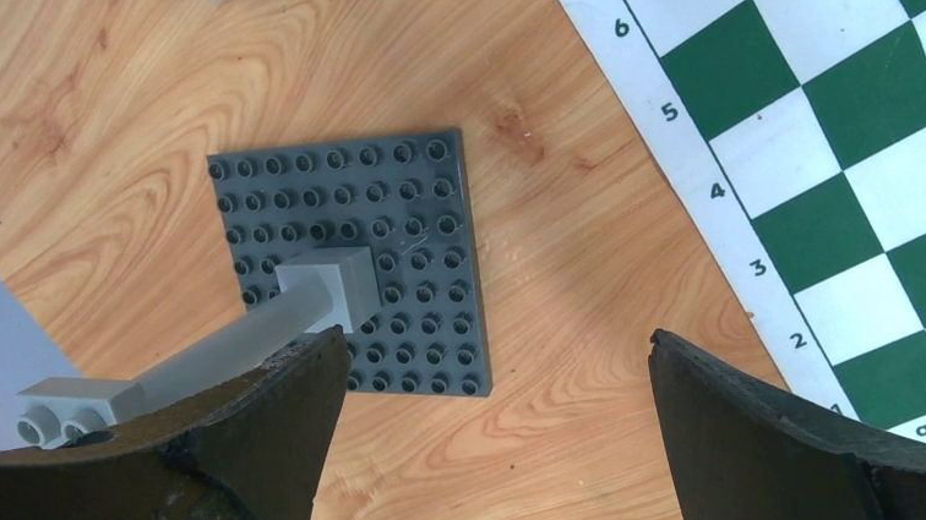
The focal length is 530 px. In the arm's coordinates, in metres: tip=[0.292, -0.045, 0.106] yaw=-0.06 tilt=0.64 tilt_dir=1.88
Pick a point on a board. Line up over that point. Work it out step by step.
Board: pixel (816, 89)
Spot straight below the gripper: (554, 255)
Gap right in the image ≈ 0.094 m
Gap up in the image ≈ 0.071 m
Image right, in the arm's axes = (cos(yaw), sin(yaw)) = (cos(-0.06), sin(-0.06)) = (0.998, -0.060)
Image up, in the arm's axes = (-sin(yaw), cos(yaw)) = (0.060, 0.998)
Move = gap right × image right + gap up × image up = 0.094 × (0.998, -0.060) + 0.071 × (0.060, 0.998) = (0.098, 0.065) m
Target = tip + move = (0.292, -0.045) + (0.098, 0.065) = (0.390, 0.020) m
Distance to move = √(0.098² + 0.065²) = 0.118 m
Already lined up (within 0.02 m)? 0.118 ≥ 0.02, so no
